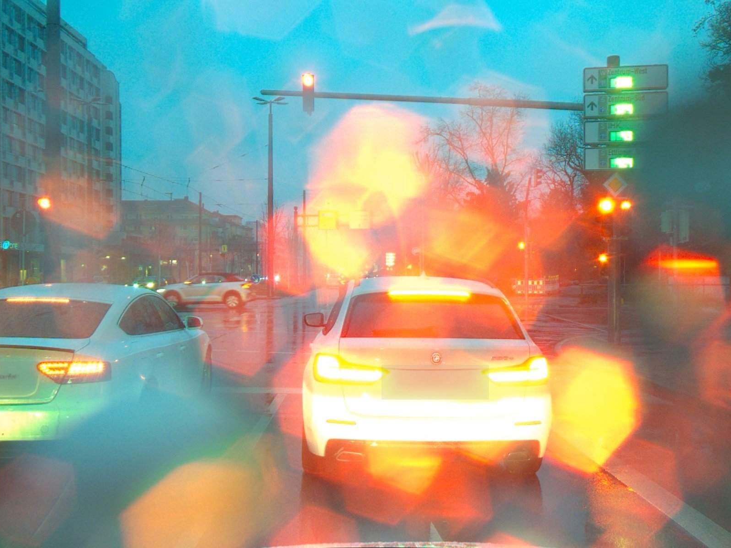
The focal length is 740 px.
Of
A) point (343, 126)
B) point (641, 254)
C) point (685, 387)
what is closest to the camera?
point (685, 387)

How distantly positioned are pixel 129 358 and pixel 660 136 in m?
13.7

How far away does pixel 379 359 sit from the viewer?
191 inches

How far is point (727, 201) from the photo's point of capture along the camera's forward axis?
15.7 metres

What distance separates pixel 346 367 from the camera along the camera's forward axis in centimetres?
493

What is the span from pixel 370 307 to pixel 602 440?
1703mm

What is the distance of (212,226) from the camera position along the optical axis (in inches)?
1912

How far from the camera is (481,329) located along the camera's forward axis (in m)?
4.90

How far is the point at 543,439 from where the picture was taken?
478 centimetres

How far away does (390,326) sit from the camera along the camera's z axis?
488cm

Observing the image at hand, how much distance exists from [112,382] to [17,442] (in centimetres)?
69

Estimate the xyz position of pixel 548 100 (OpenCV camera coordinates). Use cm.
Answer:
(407, -370, 1638)

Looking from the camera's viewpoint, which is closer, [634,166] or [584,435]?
[584,435]

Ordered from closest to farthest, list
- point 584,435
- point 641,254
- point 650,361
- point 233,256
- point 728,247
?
point 584,435, point 650,361, point 728,247, point 233,256, point 641,254

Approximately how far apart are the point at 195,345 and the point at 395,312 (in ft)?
11.5

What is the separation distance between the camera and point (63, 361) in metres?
5.12

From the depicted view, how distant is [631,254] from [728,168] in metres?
63.8

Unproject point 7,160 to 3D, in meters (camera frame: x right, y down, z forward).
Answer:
(-38.42, -11.60, 80.07)

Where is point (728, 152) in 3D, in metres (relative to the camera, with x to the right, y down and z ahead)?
(7.74, -2.47, 15.56)

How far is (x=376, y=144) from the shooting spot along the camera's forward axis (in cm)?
6852

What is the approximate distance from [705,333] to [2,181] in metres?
78.3

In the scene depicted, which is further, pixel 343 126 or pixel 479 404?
pixel 343 126

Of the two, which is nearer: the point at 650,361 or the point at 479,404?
the point at 479,404
